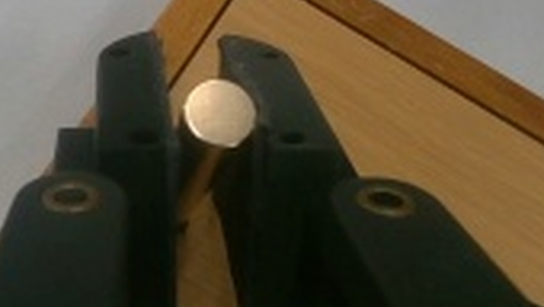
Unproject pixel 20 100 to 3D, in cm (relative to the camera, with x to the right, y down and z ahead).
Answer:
(-4.9, -1.0, 12.9)

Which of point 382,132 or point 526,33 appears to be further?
point 526,33

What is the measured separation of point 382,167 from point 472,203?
1.5 cm

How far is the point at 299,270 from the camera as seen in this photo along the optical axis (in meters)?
0.083

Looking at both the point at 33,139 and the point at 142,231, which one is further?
the point at 33,139

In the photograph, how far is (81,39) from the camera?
5.45 inches

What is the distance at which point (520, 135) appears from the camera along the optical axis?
0.124m

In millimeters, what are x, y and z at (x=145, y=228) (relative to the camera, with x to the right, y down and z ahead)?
(-15, 9, 79)

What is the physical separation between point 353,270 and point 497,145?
0.199 ft

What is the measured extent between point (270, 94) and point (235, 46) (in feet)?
0.058

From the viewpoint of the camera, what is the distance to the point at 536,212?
0.387 feet

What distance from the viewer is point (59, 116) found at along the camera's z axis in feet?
0.429

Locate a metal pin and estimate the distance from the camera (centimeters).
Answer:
(222, 113), 8.8 centimeters

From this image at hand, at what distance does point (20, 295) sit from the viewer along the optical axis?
0.059 meters

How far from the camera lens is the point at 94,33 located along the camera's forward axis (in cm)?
14.0

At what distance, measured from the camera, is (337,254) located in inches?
2.86

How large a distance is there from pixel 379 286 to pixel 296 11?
6.7 centimetres

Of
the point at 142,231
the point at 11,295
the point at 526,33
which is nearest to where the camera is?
the point at 11,295
